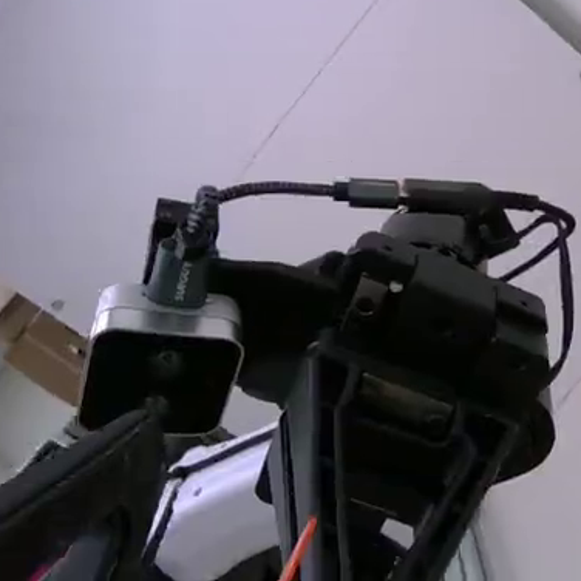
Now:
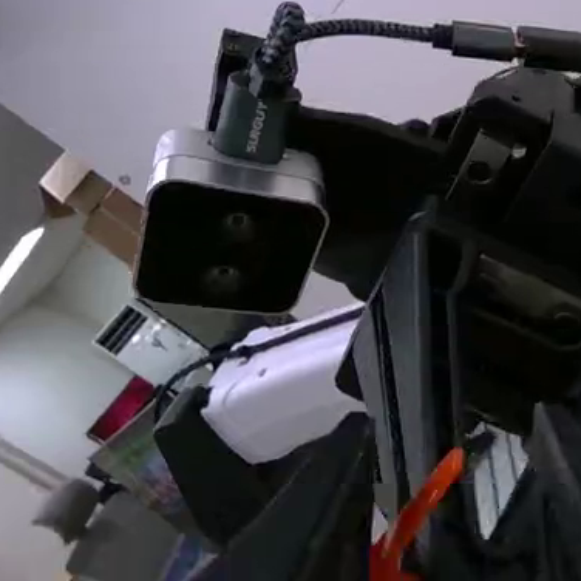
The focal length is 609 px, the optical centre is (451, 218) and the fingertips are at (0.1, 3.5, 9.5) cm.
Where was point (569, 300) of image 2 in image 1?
[438, 405]
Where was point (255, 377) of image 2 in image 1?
[191, 497]
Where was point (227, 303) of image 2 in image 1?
[157, 428]
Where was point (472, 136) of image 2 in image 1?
[357, 278]
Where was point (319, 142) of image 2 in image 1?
[235, 287]
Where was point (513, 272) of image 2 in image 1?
[392, 386]
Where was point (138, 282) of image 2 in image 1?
[80, 417]
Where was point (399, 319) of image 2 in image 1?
[298, 432]
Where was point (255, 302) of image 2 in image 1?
[181, 425]
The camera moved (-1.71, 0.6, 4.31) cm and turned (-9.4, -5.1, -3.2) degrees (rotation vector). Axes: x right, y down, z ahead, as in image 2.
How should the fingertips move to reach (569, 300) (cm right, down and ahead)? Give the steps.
Same point in image 1: (438, 405)
Lens distortion: small
With the camera's turn undone = (438, 405) rotated by (9.4, 5.1, 3.2) degrees = (485, 301)
Shift in x = 485 - 569 = -84 px
Pixels from centre = 485 - 451 = 34 px
Depth = (focal length * move right - pixels from centre * move ahead) / shift = (609 * (-1.71) - 34 * 4.31) / (-84) = (-1041.39 - 146.54) / (-84) = -1187.93 / (-84) = 14.1 cm
Right of the camera = (x - centre x) * depth / focal length = (569 - 451) * 14.1 / 609 = 2.7 cm
Down from the camera = (y - centre y) * depth / focal length = (300 - 218) * 14.1 / 609 = 1.9 cm
Offset = (right, down, depth) - fingertips = (2.7, 1.9, 14.1) - (0.1, 3.5, 9.5) = (2.6, -1.6, 4.6) cm
Between the fingers? no
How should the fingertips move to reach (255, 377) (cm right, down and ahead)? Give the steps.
Same point in image 1: (191, 497)
Lens distortion: small, but there's too little parallax to triangulate reliably
Depth by eye: about 31.9 cm
Right of the camera = (x - centre x) * depth / focal length = (255 - 451) * 31.9 / 609 = -10.3 cm
Down from the camera = (y - centre y) * depth / focal length = (377 - 218) * 31.9 / 609 = 8.3 cm
Offset = (right, down, depth) - fingertips = (-10.3, 8.3, 31.9) - (0.1, 3.5, 9.5) = (-10.4, 4.8, 22.4) cm
Between the fingers? no
